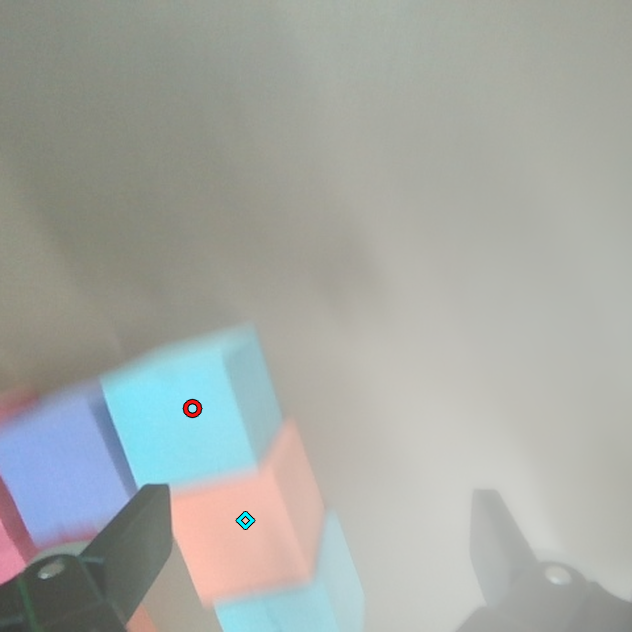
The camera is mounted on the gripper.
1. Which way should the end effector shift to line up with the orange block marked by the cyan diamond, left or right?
left
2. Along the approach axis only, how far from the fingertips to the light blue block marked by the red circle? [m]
0.071
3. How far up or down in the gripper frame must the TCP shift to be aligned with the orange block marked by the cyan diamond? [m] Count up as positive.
-0.038
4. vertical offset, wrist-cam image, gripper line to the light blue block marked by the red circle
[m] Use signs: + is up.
0.016
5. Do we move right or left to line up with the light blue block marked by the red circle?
left
